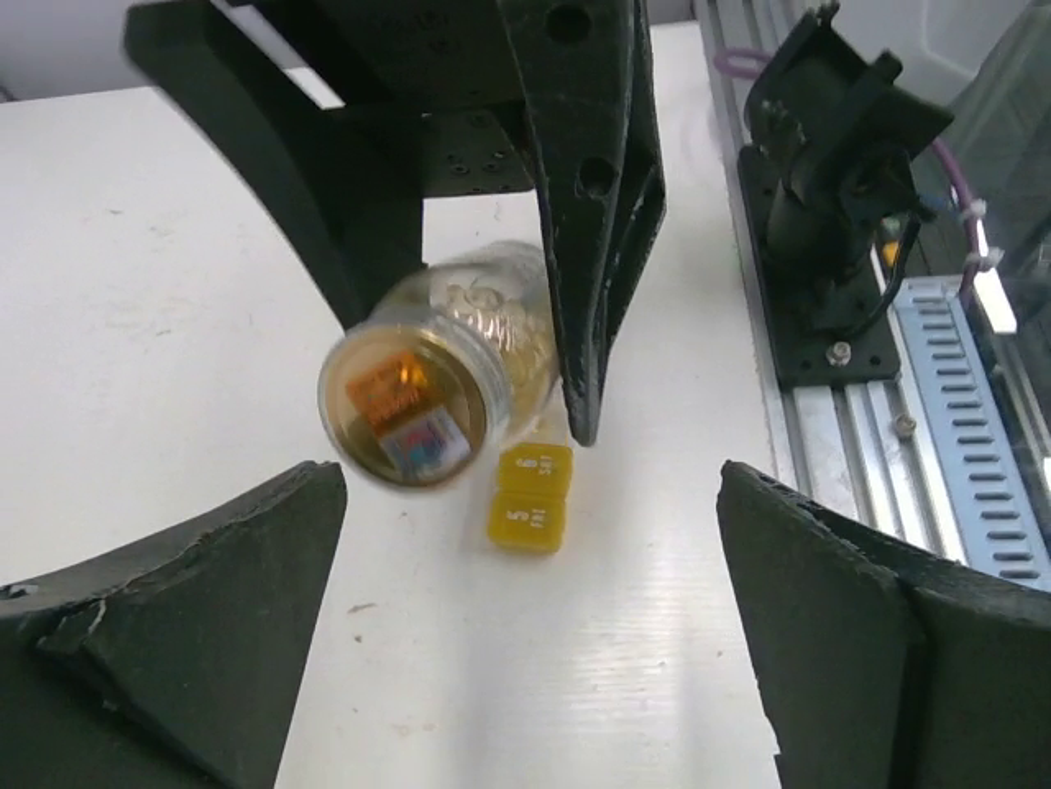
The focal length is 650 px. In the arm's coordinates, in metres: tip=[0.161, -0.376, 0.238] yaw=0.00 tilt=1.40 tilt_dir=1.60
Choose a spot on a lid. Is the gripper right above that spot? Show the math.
Lid: at (403, 406)
Spot straight below the gripper: (526, 478)
Offset right in the picture ~ -0.023 m
Offset up in the picture ~ 0.006 m
Picture right, in the arm's axes = (cos(yaw), sin(yaw)) = (cos(0.00), sin(0.00)) = (1.000, 0.000)
Picture up, in the arm's axes = (-sin(yaw), cos(yaw)) = (0.000, 1.000)
Move = offset right * picture right + offset up * picture up = -0.023 * (1.000, 0.000) + 0.006 * (0.000, 1.000) = (-0.023, 0.006) m
Target = tip + move = (0.161, -0.376) + (-0.023, 0.006) = (0.138, -0.370) m
Distance to move = sqrt((-0.023)**2 + 0.006**2) = 0.024 m
Lined up (within 0.02 m)? 0.024 >= 0.02, so no
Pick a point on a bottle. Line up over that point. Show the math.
Bottle: at (447, 377)
Spot straight below the gripper: (526, 478)
Offset right in the picture ~ -0.012 m
Offset up in the picture ~ 0.010 m
Picture right, in the arm's axes = (cos(yaw), sin(yaw)) = (cos(0.00), sin(0.00)) = (1.000, 0.000)
Picture up, in the arm's axes = (-sin(yaw), cos(yaw)) = (0.000, 1.000)
Move = offset right * picture right + offset up * picture up = -0.012 * (1.000, 0.000) + 0.010 * (0.000, 1.000) = (-0.012, 0.010) m
Target = tip + move = (0.161, -0.376) + (-0.012, 0.010) = (0.149, -0.366) m
Distance to move = sqrt((-0.012)**2 + 0.010**2) = 0.016 m
Lined up to begin with (within 0.02 m)? 0.016 < 0.02, so yes
